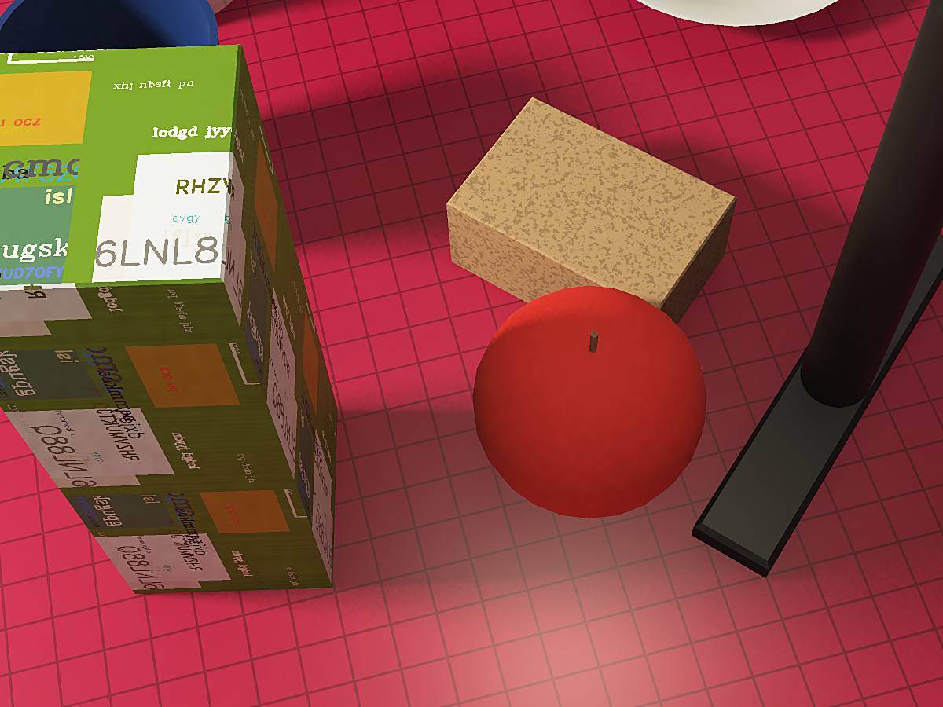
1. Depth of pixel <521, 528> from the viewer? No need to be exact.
Roughly 516 millimeters
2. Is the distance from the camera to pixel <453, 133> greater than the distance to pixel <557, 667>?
Yes
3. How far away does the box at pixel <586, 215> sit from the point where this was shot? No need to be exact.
Roughly 531 millimeters
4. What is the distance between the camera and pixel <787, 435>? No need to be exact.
Roughly 517 millimeters
